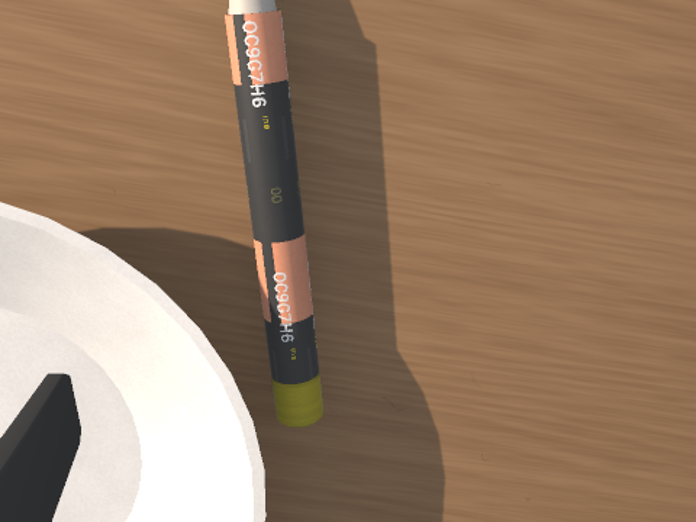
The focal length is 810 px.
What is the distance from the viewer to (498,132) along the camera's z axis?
194 millimetres

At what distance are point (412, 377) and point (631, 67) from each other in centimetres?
9.5

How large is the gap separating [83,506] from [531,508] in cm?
12.4

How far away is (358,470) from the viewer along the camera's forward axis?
225 mm

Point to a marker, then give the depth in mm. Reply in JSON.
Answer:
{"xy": [276, 206], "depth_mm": 186}

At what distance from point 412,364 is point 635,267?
63mm

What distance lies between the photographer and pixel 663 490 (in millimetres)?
230

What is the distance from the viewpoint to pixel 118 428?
0.214m

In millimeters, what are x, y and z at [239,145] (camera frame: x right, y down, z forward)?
(-26, -27, 194)

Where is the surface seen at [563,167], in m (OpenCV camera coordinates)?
(0.052, -0.023, 0.197)

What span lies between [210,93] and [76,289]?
5.5 cm

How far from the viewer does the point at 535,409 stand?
22.0 centimetres

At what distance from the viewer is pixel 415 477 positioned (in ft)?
0.743

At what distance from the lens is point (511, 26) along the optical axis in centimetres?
18.6

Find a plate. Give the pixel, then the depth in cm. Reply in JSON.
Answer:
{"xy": [81, 321], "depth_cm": 19.9}

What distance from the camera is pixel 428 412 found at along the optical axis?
0.720 ft
